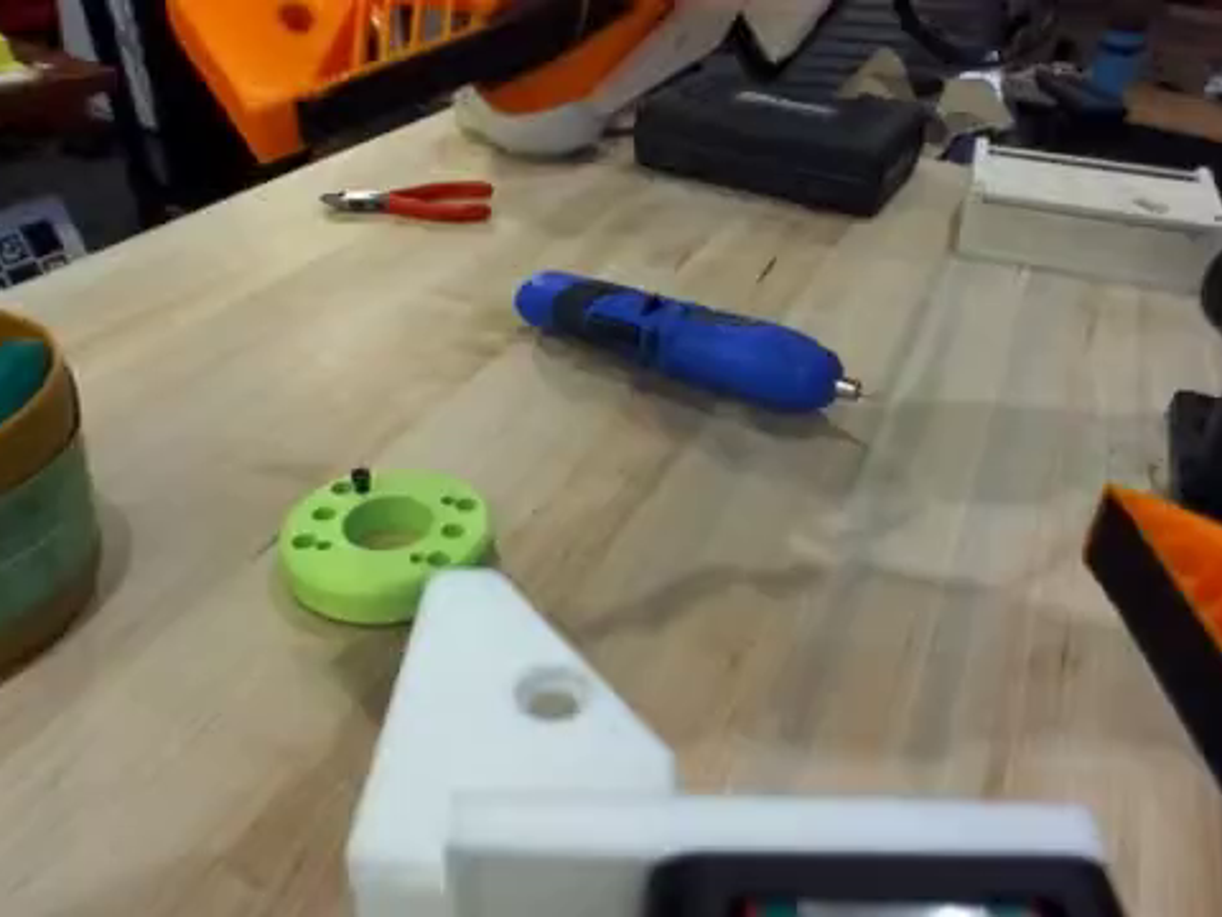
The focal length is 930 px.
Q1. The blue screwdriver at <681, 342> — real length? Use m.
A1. 0.217 metres

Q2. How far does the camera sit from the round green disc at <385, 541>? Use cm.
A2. 41.6 centimetres

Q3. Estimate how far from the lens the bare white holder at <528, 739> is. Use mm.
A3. 119 millimetres

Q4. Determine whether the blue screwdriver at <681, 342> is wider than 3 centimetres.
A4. Yes

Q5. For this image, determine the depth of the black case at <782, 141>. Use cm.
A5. 77.0 centimetres

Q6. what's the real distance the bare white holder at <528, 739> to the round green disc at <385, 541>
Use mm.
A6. 317 millimetres

